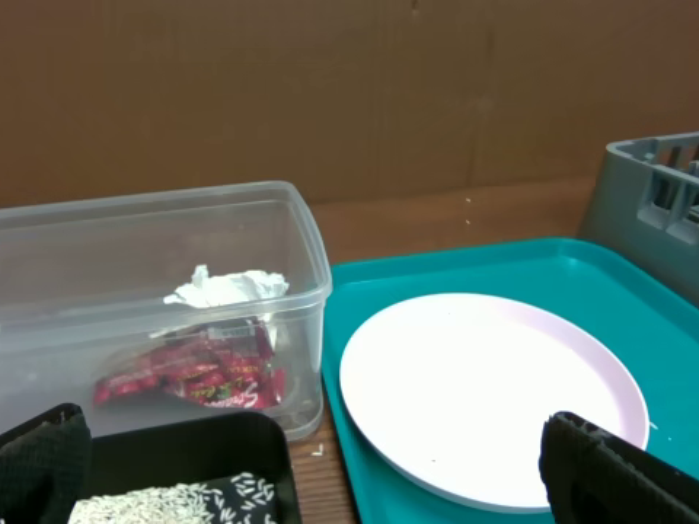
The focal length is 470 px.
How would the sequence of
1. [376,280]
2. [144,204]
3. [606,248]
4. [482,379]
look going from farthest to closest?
[606,248]
[376,280]
[144,204]
[482,379]

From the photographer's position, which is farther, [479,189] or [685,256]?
[479,189]

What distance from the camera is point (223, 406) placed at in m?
0.274

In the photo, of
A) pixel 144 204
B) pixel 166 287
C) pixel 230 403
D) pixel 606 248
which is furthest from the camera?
pixel 606 248

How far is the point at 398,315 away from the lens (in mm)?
371

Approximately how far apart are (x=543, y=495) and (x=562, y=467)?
191mm

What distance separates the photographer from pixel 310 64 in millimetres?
543

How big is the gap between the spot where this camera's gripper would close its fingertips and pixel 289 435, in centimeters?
21.1

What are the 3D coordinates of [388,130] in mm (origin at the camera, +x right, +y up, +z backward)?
(48, 166, -602)

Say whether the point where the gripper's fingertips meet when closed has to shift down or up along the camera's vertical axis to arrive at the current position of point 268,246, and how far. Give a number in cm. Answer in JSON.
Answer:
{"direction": "up", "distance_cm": 4.7}

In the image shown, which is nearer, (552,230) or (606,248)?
(606,248)

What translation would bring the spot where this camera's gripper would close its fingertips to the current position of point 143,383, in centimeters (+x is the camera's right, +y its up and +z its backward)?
(-10.5, -3.3, -15.6)

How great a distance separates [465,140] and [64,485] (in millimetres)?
620

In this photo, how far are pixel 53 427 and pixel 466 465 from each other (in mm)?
243

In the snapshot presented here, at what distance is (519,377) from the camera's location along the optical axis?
13.18 inches

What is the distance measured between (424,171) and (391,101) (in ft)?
0.349

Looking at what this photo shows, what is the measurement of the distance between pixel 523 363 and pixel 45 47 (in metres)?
0.554

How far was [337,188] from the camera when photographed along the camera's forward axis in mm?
625

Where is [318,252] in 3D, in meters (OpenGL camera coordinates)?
(-0.020, 0.006, -0.295)

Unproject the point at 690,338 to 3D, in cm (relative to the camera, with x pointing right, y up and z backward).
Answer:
(26.5, -5.9, -38.3)

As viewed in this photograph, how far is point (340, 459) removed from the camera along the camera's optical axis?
28.5 centimetres

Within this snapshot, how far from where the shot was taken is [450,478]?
0.261 metres

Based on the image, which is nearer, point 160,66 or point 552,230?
point 160,66

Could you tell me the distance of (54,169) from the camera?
54.2 centimetres

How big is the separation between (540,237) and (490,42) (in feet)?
0.800

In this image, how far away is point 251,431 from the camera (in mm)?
259

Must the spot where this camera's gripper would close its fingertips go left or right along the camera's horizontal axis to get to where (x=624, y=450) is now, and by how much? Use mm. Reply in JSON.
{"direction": "right", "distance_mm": 51}
